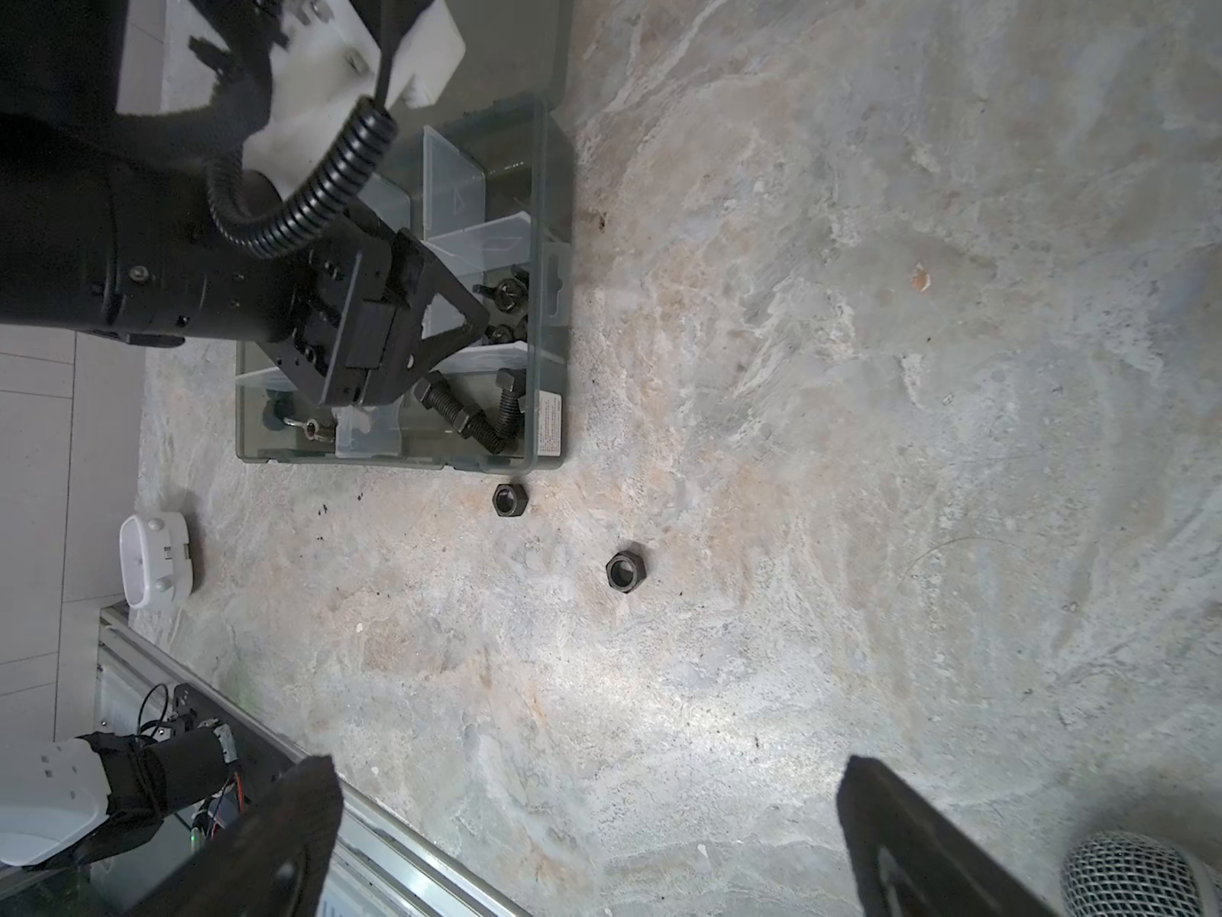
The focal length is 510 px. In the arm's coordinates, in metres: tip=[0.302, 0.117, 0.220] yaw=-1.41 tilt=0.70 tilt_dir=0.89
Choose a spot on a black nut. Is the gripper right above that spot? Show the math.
Black nut: at (623, 568)
Spot straight below the gripper: (767, 604)
Error right in the picture ≈ -0.083 m
Error up in the picture ≈ 0.014 m
Picture right, in the arm's axes = (cos(yaw), sin(yaw)) = (cos(-1.41), sin(-1.41)) = (0.160, -0.987)
Picture up, in the arm's axes = (-sin(yaw), cos(yaw)) = (0.987, 0.160)
Move = error right × picture right + error up × picture up = -0.083 × (0.160, -0.987) + 0.014 × (0.987, 0.160) = (0.001, 0.084) m
Target = tip + move = (0.302, 0.117) + (0.001, 0.084) = (0.303, 0.201) m
Length of the move = √(0.001² + 0.084²) = 0.084 m
Lined up (within 0.02 m)? 0.084 ≥ 0.02, so no
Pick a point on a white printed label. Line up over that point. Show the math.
White printed label: at (547, 406)
Spot straight below the gripper: (767, 604)
Error right in the picture ≈ -0.118 m
Error up in the picture ≈ 0.104 m
Picture right, in the arm's axes = (cos(yaw), sin(yaw)) = (cos(-1.41), sin(-1.41)) = (0.160, -0.987)
Picture up, in the arm's axes = (-sin(yaw), cos(yaw)) = (0.987, 0.160)
Move = error right × picture right + error up × picture up = -0.118 × (0.160, -0.987) + 0.104 × (0.987, 0.160) = (0.084, 0.133) m
Target = tip + move = (0.302, 0.117) + (0.084, 0.133) = (0.386, 0.250) m
Length of the move = √(0.084² + 0.133²) = 0.157 m
Already lined up (within 0.02 m)? 0.157 ≥ 0.02, so no
